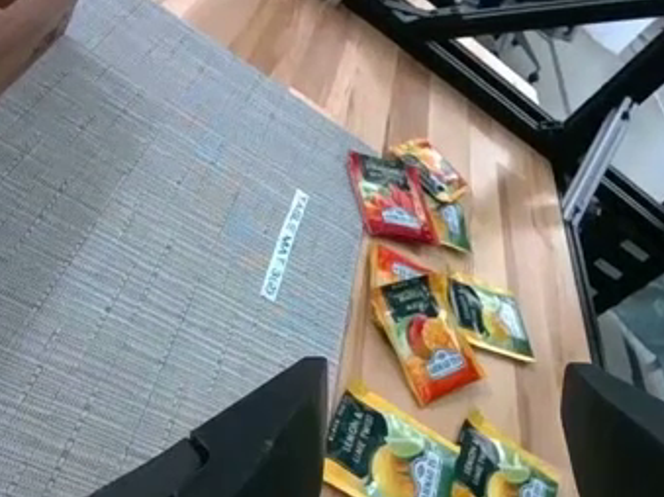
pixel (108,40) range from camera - 16.1in
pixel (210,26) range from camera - 19.3in
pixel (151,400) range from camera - 10.9in
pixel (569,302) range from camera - 21.8in
